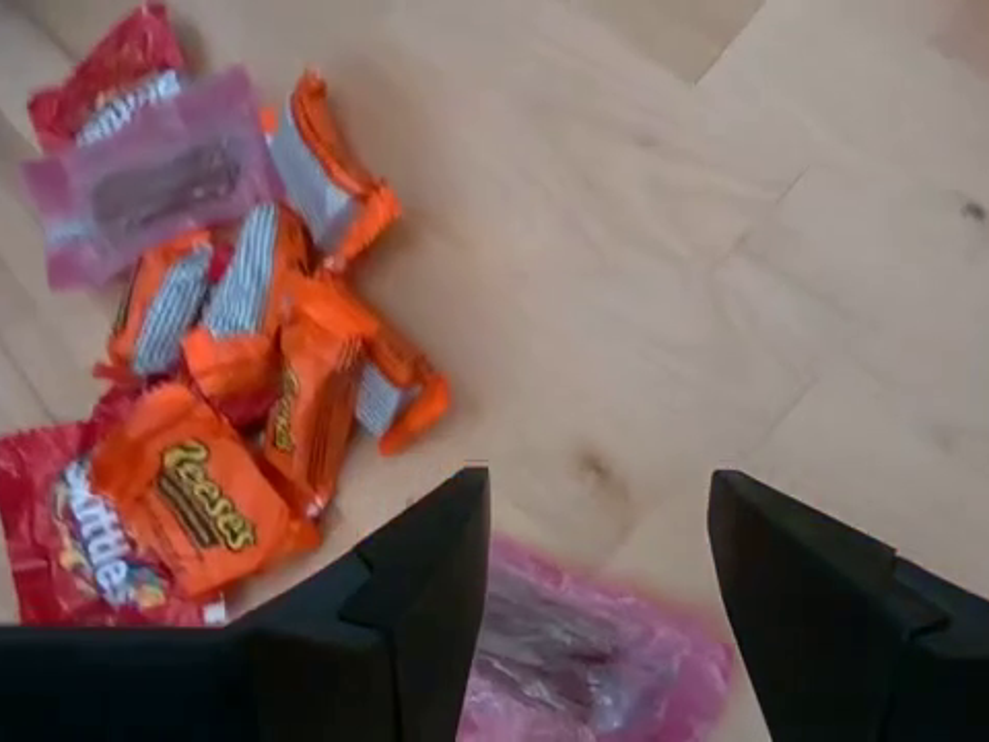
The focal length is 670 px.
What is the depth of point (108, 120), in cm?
28.2
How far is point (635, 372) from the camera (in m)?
0.214
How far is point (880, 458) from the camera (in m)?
0.189
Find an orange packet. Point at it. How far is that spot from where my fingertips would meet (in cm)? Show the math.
Where the fingertips would meet: at (608, 488), depth ≈ 10.9 cm
Orange packet: at (200, 506), depth ≈ 23.4 cm
Forward = object depth - fingertip depth = 23.4 - 10.9 = 12.5 cm
Right of the fingertips ≈ -13.2 cm
Down from the fingertips ≈ 2.8 cm
Straight-line distance = √(forward² + right² + down²) = √(12.5² + (-13.2)² + 2.8²) = 18.4 cm
